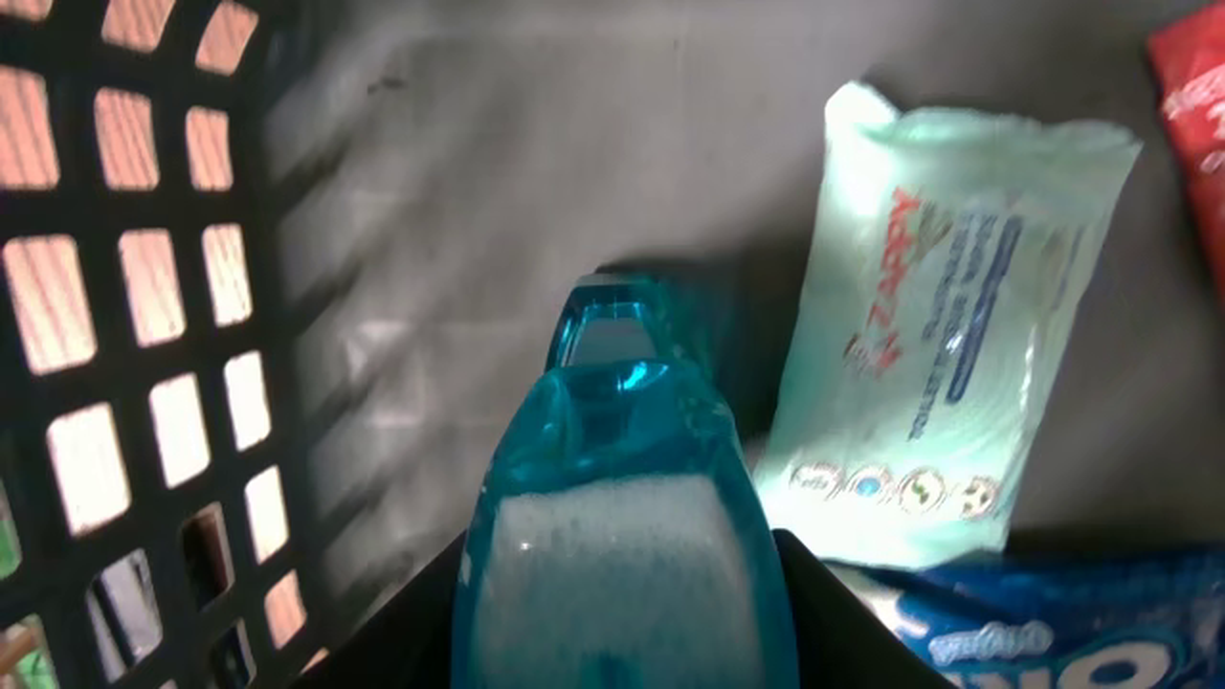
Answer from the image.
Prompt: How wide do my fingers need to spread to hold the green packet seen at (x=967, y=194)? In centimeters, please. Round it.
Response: 7

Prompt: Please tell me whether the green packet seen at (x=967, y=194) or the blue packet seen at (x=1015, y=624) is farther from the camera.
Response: blue packet

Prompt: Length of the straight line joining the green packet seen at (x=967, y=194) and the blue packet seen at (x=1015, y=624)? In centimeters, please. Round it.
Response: 12

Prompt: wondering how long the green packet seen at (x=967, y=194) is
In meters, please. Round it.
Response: 0.13

